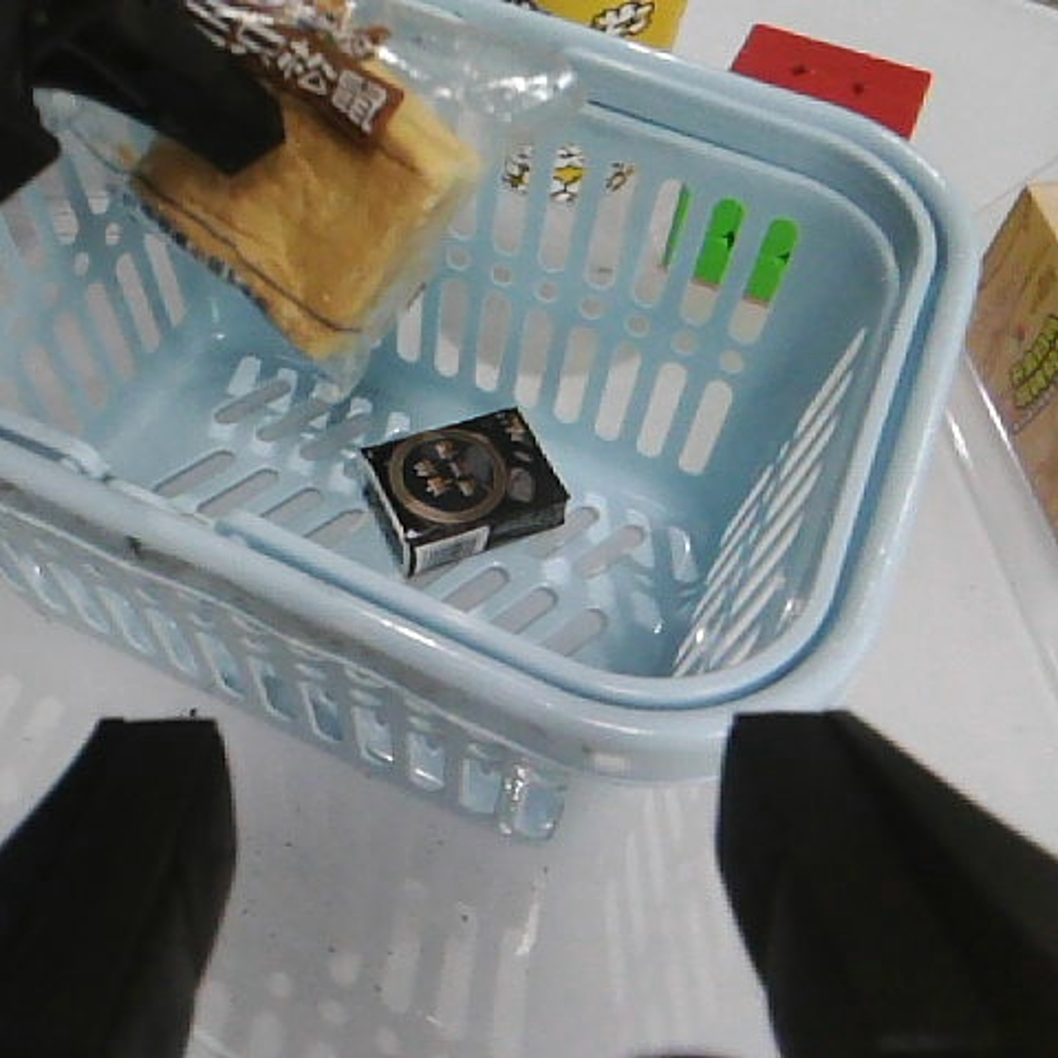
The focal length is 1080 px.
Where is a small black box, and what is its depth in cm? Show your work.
Position in the image: (455, 490)
Edge pixels: (379, 514), (547, 461)
Apparent span = √((547 - 379)² + (514 - 461)²) = 176 px
True span ≈ 7.4 cm
Depth = focal length × true span / apparent span = 1080 × 7.4 / 176 = 45.4 cm
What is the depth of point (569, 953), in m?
0.373
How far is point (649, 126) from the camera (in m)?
0.356
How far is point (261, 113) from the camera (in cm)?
29.1
